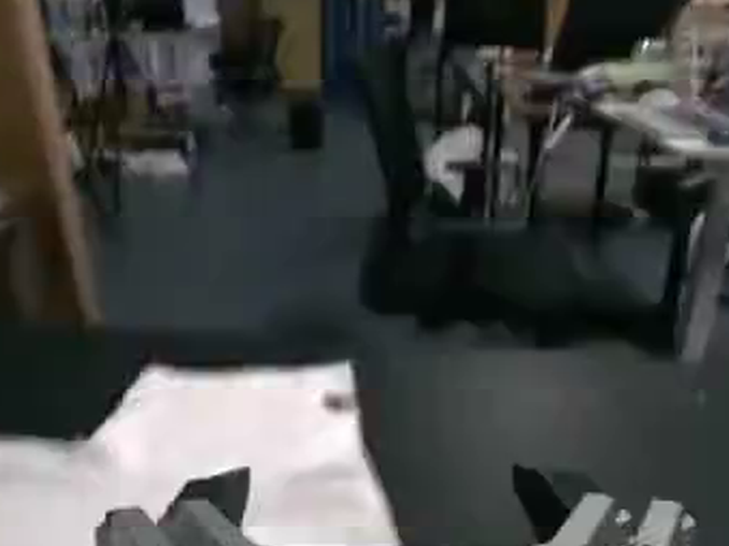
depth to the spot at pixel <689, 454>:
0.49 metres
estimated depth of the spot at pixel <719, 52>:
2.25 metres
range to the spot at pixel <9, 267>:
1.30 metres
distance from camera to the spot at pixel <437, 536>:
0.42 metres
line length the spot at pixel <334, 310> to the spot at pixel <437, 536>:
2.35 metres
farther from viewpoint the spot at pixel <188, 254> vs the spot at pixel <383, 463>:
The spot at pixel <188, 254>
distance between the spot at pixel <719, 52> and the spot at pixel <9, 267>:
2.13 metres
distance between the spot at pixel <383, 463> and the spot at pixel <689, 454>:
0.22 metres
